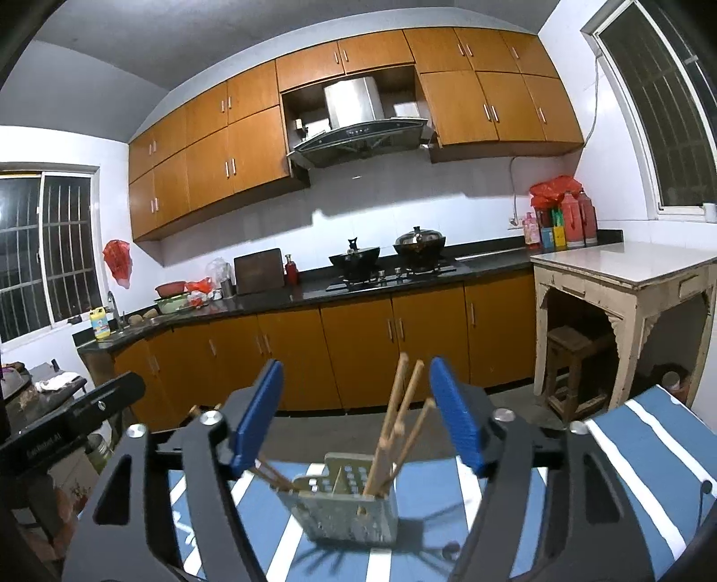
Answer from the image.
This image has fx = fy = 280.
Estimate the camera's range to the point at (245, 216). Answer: Roughly 2.06 m from the viewpoint.
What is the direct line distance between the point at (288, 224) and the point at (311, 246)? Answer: I get 0.25 m.
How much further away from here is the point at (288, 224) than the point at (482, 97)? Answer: Depth difference is 0.72 m.
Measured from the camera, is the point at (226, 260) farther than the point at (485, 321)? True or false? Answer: true
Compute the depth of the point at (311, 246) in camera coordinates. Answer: Its depth is about 2.02 m.
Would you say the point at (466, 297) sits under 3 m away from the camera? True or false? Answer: true
